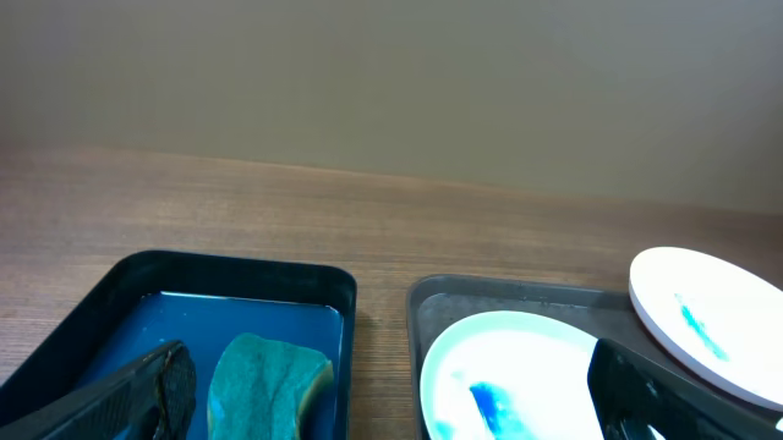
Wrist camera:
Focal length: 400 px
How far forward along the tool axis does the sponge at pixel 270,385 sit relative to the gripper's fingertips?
0.103 m
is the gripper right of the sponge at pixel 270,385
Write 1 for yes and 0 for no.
1
